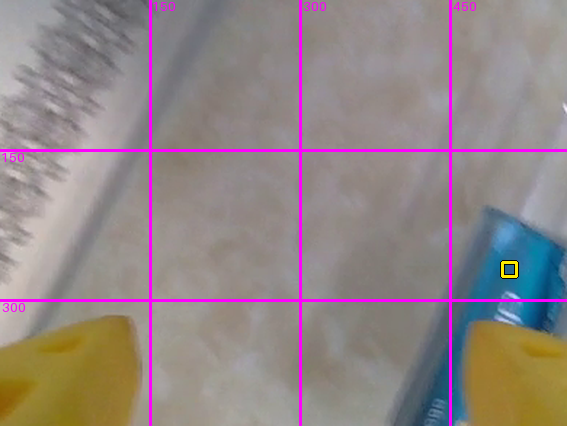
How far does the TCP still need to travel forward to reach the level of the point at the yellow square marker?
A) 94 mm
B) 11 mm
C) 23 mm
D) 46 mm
A
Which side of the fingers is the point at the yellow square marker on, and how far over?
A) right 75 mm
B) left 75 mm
A
